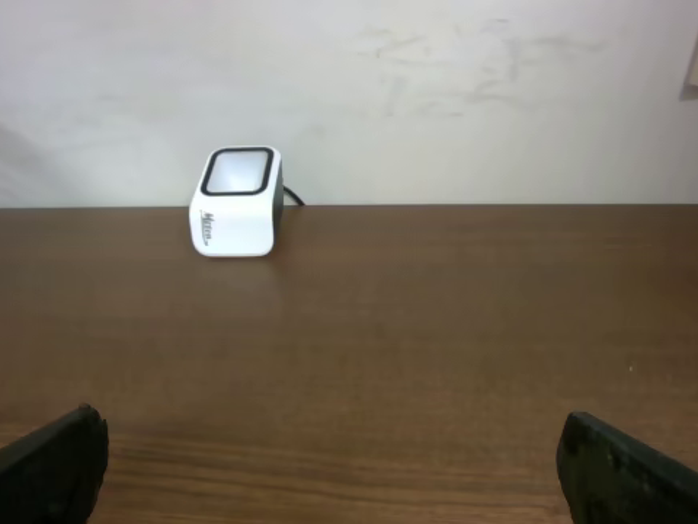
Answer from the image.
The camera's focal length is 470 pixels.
[request] How far is it from point column 468, row 383 over to point column 44, row 47, in centimeters? Leave out the unit.
[reply] 61
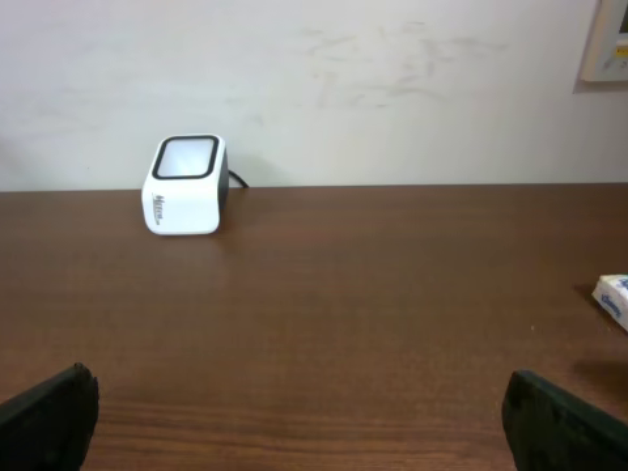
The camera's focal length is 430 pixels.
[request] How far is it from point column 496, row 327 over to point column 251, row 90, in centimeters? Leave out the unit.
[reply] 42
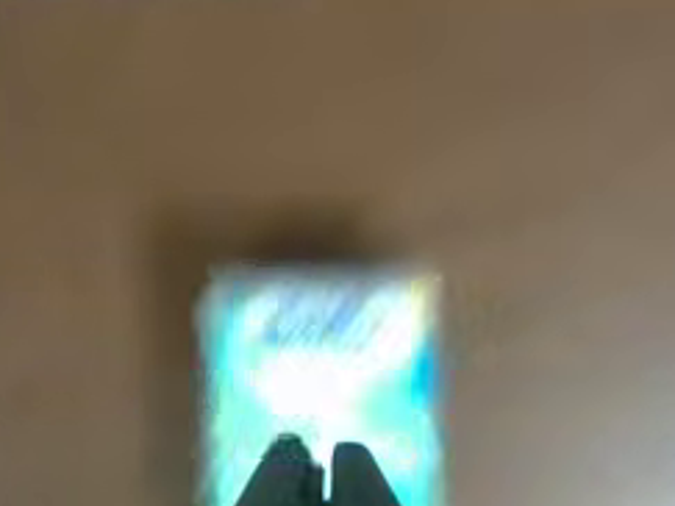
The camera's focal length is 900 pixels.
[request] How far is it from point column 448, row 23 over to the teal box at column 320, row 365, in centimeters? Leave out the unit.
[reply] 10
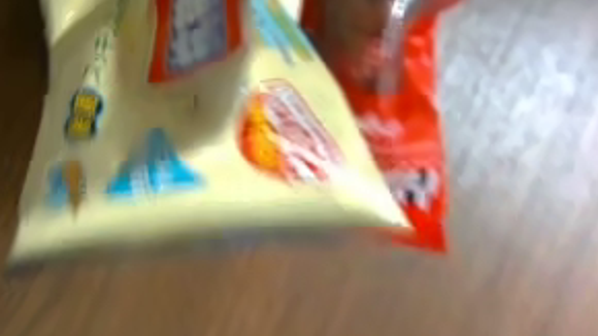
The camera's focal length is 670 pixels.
[request] How far is it from point column 341, row 34 over to the red packet at column 411, row 11, in centimeters? Leave out the unit.
[reply] 3
